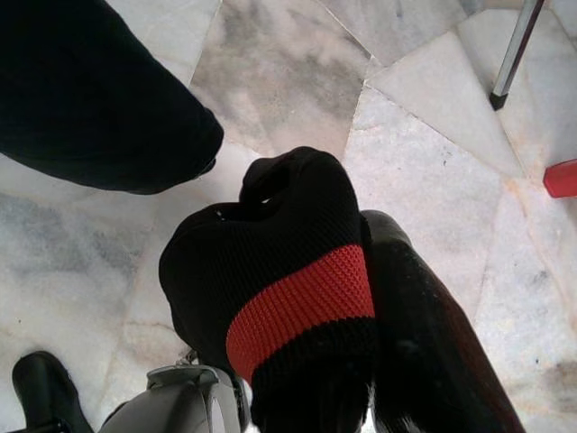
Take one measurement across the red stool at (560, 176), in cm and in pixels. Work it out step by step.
Actual size ~ 6.4 cm
Edge pixels: (560, 163), (560, 197)
Size in pixels = 197 - 163 = 34 px
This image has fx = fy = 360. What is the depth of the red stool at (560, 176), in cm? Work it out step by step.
Distance = focal length * actual size / size in pixels = 360 * 6.4 / 34 = 67.8 cm
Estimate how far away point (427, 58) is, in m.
0.697
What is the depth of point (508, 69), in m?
0.655
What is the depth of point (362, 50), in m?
0.678
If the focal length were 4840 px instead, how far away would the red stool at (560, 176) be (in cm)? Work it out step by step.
Distance = focal length * actual size / size in pixels = 4840 * 6.4 / 34 = 911.1 cm
